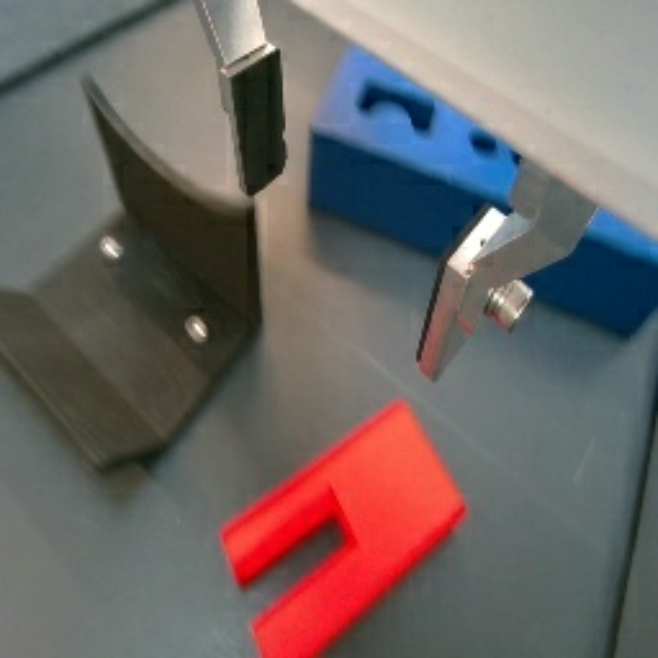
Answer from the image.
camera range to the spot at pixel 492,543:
8 inches.
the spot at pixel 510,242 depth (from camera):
4 inches.
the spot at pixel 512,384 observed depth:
9 inches.
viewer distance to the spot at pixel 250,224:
8 inches.
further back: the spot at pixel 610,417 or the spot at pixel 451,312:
The spot at pixel 610,417.
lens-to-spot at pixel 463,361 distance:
10 inches.
